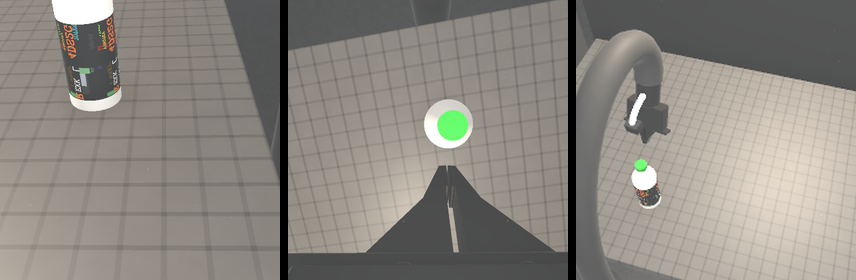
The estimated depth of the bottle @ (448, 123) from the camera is 0.160m.
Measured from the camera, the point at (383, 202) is 0.369m away.
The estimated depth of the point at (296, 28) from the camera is 1.194m.
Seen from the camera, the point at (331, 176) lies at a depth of 0.367m.
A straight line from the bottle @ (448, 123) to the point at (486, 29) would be 0.268m long.
